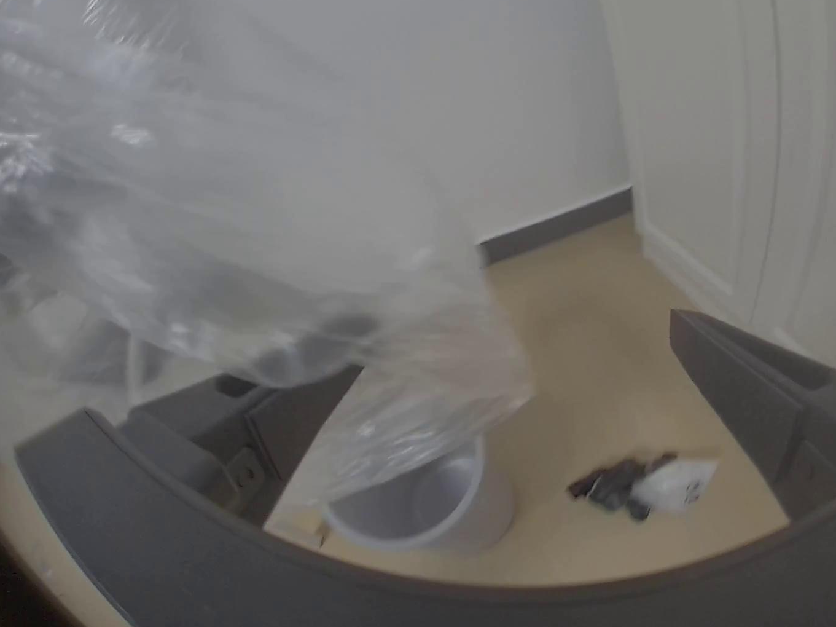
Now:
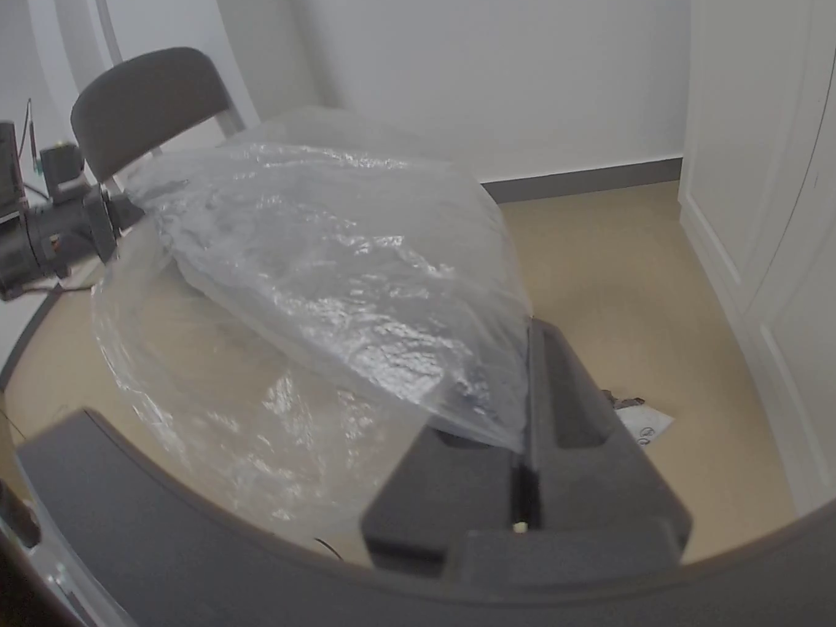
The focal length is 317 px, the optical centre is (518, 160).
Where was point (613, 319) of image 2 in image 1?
[608, 377]
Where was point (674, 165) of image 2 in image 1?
[623, 198]
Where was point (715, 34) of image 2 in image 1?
[638, 48]
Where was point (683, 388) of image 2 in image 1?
[711, 425]
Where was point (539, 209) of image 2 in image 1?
[492, 278]
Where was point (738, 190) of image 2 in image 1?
[703, 198]
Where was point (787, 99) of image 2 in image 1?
[734, 85]
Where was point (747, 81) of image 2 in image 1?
[685, 82]
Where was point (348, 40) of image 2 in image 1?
[254, 123]
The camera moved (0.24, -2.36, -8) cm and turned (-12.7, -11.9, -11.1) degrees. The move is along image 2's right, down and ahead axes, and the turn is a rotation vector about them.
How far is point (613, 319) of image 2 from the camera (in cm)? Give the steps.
Match in image 1: (608, 377)
Lens distortion: too large to triangulate
Estimated depth ≈ 66.4 cm
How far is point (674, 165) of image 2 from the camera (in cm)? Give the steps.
Match in image 1: (623, 198)
Lens distortion: too large to triangulate
Estimated depth ≈ 102.0 cm
